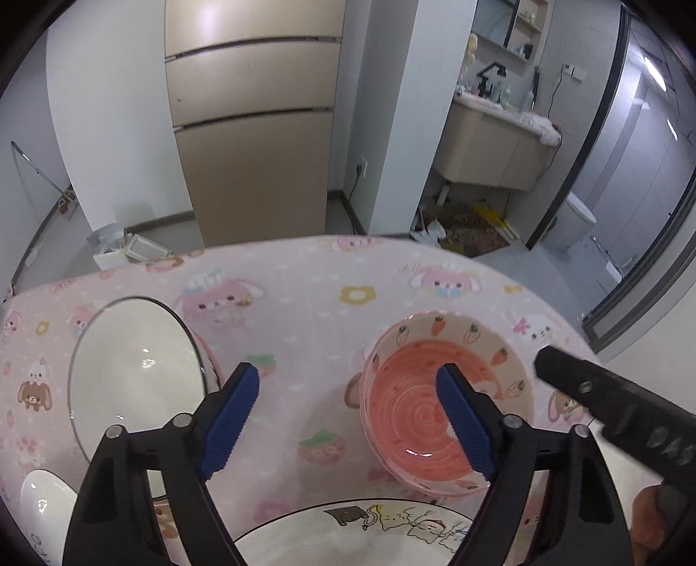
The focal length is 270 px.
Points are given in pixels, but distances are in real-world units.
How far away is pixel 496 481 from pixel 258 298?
232mm

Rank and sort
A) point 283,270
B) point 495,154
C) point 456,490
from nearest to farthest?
point 456,490, point 283,270, point 495,154

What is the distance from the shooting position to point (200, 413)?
71 mm

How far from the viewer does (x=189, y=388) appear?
5.28 inches

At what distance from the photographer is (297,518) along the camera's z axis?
0.361ft

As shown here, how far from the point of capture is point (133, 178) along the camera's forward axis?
101.5cm

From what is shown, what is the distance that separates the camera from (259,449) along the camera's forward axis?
0.524 ft

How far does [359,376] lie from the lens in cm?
20.6

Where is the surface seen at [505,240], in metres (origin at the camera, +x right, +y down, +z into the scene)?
(1.098, -0.375, 1.607)

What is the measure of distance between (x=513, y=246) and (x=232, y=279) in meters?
1.870

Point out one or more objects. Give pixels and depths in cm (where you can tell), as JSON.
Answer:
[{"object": "pink strawberry-pattern bowl", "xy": [417, 405], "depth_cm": 18.6}, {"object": "cartoon-print plate", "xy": [356, 535]}, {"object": "bathroom doorway", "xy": [629, 160]}, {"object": "beige cabinet", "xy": [252, 130], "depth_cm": 67.9}, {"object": "small white dish", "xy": [43, 505]}, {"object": "pink cartoon cloth", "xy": [304, 304], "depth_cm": 24.2}]

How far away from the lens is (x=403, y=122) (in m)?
0.861

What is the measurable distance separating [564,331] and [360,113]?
126.8 centimetres

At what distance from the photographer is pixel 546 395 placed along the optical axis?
0.668 feet

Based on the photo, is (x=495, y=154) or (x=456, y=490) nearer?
(x=456, y=490)

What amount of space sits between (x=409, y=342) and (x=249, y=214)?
923 mm

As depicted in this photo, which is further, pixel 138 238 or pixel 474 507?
pixel 138 238

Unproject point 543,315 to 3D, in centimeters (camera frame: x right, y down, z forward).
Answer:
(24.6, 2.7, 27.1)
